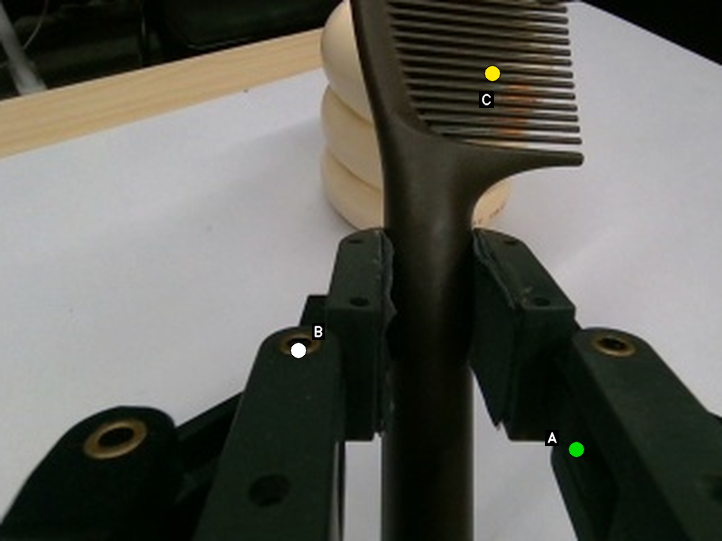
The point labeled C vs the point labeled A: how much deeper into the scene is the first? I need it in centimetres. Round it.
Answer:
5 centimeters
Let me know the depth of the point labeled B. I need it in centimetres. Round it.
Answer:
7 centimeters
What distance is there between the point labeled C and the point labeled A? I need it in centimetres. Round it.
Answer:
9 centimeters
